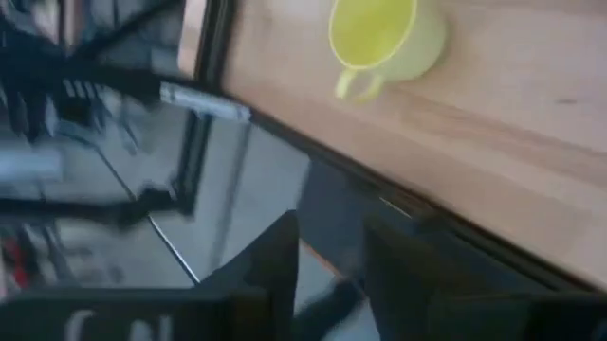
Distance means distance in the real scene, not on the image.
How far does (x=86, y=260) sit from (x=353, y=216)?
14.362ft

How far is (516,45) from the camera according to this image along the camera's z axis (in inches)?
10.65

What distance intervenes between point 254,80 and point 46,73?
28.4cm

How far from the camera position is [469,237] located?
0.302m

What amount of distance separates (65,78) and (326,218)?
0.407 meters

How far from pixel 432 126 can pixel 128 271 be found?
12.951 ft

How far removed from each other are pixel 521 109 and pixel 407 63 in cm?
10.8

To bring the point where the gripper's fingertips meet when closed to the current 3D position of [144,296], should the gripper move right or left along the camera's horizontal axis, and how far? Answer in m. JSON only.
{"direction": "left", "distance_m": 0.028}

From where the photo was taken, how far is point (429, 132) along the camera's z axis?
0.328 meters

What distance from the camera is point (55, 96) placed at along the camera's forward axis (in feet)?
1.409

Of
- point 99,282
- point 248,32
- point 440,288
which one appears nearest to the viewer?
point 440,288

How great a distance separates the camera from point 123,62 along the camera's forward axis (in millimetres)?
479

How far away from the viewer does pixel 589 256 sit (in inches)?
9.68

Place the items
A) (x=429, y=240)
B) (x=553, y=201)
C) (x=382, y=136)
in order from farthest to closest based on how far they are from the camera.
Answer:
(x=382, y=136), (x=429, y=240), (x=553, y=201)

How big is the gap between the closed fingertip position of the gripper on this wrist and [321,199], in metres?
0.323

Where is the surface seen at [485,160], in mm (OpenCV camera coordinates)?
(174, -10, 293)

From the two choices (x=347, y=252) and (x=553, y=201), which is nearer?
(x=553, y=201)

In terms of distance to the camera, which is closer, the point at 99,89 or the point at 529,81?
the point at 529,81

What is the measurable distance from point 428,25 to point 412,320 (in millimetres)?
287

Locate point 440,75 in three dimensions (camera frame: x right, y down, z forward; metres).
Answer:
(0.142, -0.099, 0.316)

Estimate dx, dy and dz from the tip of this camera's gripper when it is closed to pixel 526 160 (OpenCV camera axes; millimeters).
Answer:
(187, -28, 161)

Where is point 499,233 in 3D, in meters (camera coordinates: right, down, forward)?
(0.185, 0.059, 0.288)

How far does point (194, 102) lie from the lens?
53.1 centimetres

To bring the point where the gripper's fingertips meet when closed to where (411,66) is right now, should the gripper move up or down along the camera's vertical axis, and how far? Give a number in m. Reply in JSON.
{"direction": "up", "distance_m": 0.120}

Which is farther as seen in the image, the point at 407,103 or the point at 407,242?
the point at 407,103

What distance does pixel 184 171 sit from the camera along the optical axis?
0.675 meters

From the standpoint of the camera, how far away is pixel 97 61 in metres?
0.448
